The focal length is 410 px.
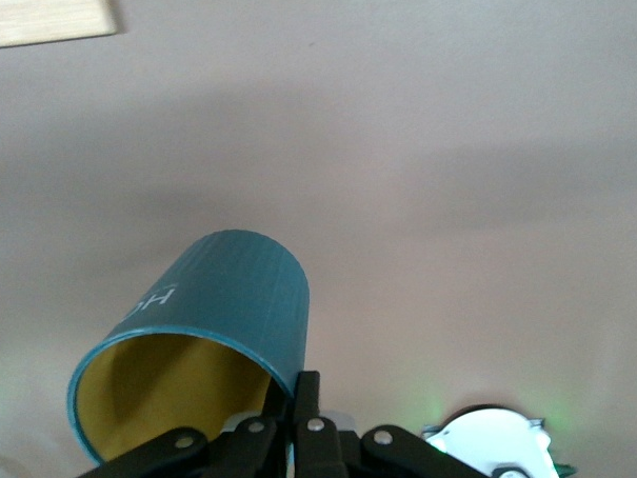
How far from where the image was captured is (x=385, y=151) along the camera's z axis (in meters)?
0.433

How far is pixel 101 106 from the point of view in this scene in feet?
1.377

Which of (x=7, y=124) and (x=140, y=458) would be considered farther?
(x=7, y=124)

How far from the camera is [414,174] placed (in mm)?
444

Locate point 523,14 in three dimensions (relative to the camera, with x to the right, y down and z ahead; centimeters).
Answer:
(18.9, -20.7, 37.1)

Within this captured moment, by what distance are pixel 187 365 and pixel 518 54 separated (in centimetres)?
39.7

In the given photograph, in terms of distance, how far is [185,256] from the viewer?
179 millimetres

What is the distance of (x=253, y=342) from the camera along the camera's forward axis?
0.132m

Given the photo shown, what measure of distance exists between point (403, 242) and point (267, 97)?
0.732 ft

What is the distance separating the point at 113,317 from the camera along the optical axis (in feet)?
1.780

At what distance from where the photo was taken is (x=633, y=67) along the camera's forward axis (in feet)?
1.274

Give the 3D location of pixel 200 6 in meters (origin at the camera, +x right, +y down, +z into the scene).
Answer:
(-0.109, -0.215, 0.377)

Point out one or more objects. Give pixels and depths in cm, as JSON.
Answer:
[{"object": "ribbed cup", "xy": [232, 293], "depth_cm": 14.6}]

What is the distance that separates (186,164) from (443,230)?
299mm

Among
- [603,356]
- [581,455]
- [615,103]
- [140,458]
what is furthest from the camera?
[581,455]

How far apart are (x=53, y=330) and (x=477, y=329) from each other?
575 millimetres

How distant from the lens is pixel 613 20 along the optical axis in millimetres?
371

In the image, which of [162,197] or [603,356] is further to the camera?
[603,356]
